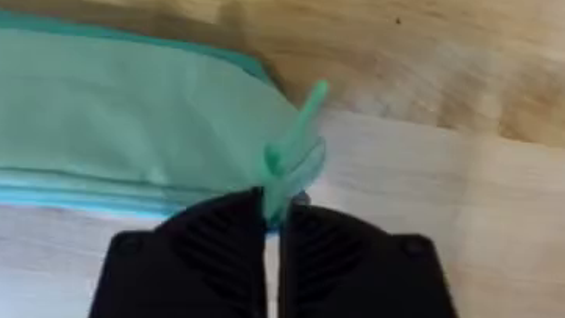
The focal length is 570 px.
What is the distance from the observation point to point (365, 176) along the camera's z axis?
0.314m

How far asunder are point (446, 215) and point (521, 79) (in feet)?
0.285

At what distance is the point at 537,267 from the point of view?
35.3 cm

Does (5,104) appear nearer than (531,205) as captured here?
Yes

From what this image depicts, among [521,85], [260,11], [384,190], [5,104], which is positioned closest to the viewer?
[5,104]

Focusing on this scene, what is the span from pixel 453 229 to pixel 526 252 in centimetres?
5.1

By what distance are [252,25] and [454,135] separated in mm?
121

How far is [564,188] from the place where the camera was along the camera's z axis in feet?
1.062

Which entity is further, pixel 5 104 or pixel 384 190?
pixel 384 190

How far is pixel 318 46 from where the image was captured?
0.275 metres

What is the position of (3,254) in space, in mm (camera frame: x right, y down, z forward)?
(-164, 56, 332)

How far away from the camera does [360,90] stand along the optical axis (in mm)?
287

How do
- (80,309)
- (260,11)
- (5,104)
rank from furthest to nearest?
(80,309)
(260,11)
(5,104)

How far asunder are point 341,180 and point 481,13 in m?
0.110

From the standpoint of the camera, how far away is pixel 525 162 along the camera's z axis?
314 mm

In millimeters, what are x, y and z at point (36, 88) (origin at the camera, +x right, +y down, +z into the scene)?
(-95, -27, 218)

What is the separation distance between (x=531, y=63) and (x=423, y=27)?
0.059 metres

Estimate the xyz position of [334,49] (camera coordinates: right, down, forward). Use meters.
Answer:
(0.025, -0.053, 0.276)

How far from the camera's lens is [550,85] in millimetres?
291

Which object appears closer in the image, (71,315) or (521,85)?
(521,85)

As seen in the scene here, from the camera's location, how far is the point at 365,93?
0.288 metres

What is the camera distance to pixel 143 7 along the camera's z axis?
10.30 inches

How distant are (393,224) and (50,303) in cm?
21.6
